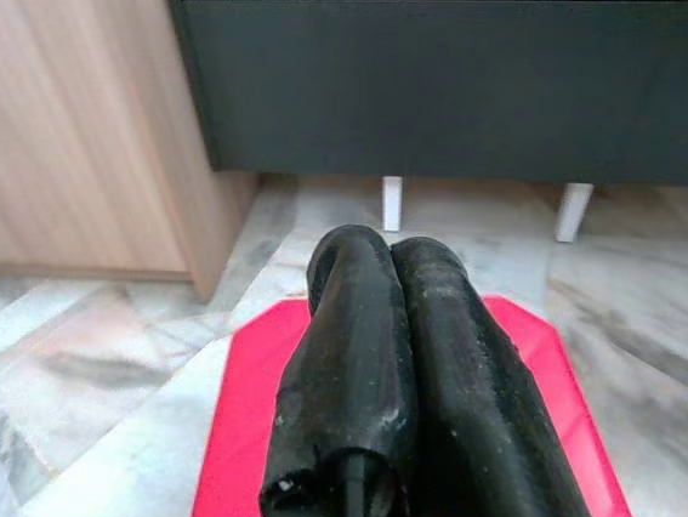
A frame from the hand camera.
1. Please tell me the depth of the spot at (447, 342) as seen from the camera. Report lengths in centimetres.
6.2cm
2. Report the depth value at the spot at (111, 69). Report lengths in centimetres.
66.3cm
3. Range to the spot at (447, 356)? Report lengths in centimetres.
6.1cm
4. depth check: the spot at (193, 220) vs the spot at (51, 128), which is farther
the spot at (193, 220)
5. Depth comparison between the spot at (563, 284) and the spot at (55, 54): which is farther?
the spot at (563, 284)
